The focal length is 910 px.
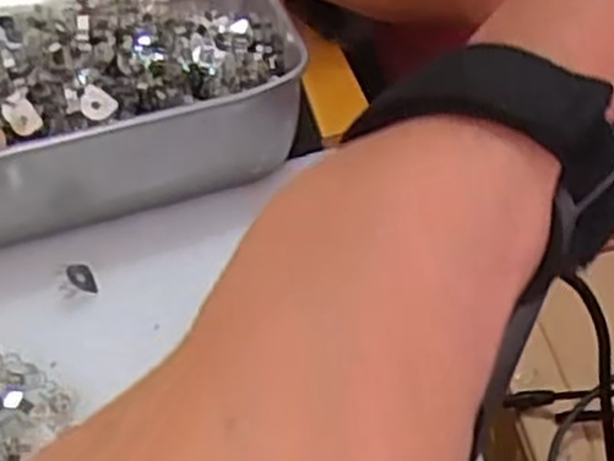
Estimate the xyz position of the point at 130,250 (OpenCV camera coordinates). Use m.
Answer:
(-0.061, 0.007, 0.341)

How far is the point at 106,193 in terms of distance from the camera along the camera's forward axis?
1.121 ft

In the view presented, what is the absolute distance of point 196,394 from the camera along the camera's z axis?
0.156 metres

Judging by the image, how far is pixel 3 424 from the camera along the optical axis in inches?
11.10

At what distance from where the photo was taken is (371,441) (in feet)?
0.472

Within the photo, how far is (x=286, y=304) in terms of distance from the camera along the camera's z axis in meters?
0.157

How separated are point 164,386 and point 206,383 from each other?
0.013m

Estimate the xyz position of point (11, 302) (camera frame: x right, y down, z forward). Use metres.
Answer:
(-0.098, 0.024, 0.331)

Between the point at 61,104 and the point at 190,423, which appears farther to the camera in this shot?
the point at 61,104

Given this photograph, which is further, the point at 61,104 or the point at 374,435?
the point at 61,104

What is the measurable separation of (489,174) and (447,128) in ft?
0.047

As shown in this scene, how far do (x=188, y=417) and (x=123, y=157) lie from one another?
0.624ft

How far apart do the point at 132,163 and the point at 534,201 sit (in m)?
0.197

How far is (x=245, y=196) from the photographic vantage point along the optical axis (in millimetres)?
352

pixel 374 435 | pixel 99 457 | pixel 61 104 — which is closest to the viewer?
pixel 374 435

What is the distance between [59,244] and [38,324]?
0.040 meters

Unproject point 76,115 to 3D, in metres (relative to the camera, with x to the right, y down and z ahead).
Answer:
(-0.083, -0.043, 0.355)

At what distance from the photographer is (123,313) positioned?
0.315 meters

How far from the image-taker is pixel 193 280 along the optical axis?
0.316 metres

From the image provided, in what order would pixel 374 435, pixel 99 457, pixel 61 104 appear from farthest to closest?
pixel 61 104
pixel 99 457
pixel 374 435

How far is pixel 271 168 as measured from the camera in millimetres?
352

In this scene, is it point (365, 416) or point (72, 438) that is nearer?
point (365, 416)
